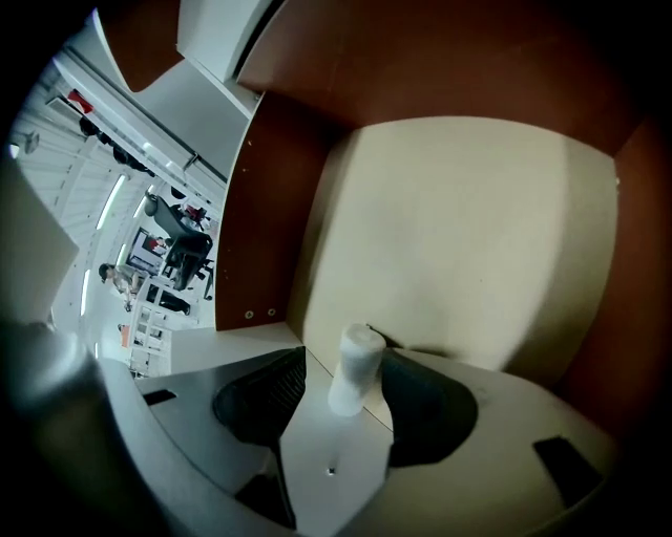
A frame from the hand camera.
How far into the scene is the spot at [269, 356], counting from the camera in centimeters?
7.9 centimeters
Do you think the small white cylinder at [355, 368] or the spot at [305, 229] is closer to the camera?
the small white cylinder at [355, 368]
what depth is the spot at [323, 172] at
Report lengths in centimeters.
18.1 centimeters
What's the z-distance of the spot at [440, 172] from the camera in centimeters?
9.7 centimeters
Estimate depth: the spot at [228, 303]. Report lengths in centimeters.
16.5 centimeters
